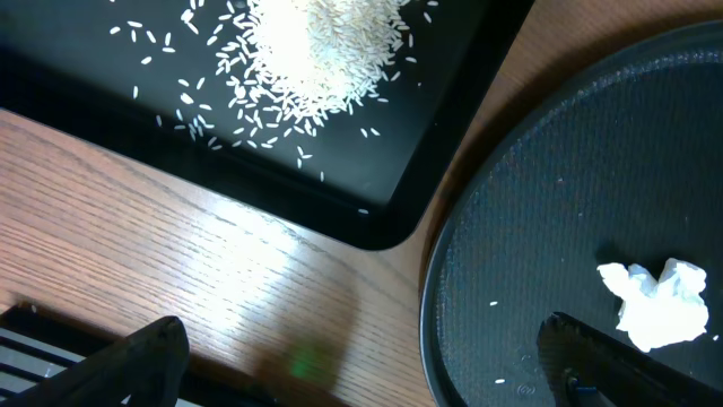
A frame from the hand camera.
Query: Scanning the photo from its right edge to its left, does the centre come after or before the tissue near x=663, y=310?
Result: after
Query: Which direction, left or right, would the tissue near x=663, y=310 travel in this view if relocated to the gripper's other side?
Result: left
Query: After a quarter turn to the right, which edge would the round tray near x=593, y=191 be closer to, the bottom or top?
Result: bottom
